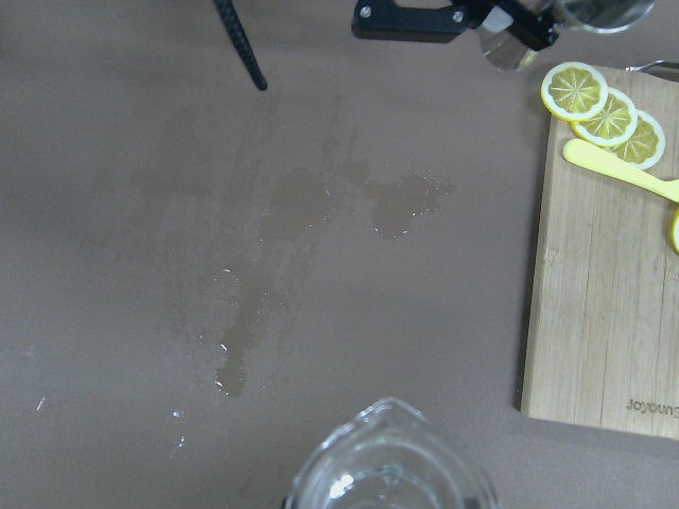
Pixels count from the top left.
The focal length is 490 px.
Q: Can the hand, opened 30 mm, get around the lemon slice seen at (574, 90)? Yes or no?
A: No.
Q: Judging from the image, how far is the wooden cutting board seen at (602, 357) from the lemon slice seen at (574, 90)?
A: Approximately 243 mm.
